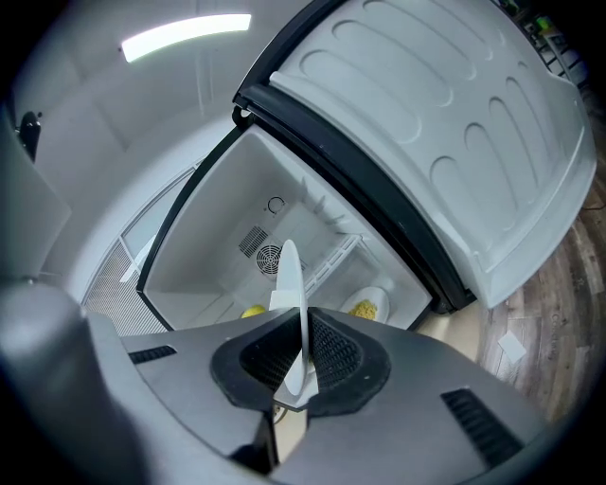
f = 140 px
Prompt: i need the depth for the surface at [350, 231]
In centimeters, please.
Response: 25.0cm

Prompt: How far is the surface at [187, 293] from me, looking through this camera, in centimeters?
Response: 27.8cm

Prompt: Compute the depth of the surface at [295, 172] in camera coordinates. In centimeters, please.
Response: 20.2cm

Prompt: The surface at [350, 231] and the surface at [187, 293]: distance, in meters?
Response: 0.393m

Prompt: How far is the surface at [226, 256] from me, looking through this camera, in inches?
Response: 15.2in

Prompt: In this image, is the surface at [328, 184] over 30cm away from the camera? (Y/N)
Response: N

